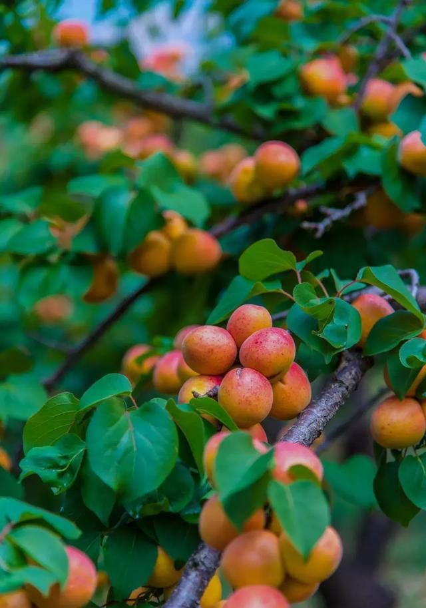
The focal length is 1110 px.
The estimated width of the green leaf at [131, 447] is 6 cm.
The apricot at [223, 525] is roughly 4 cm across.
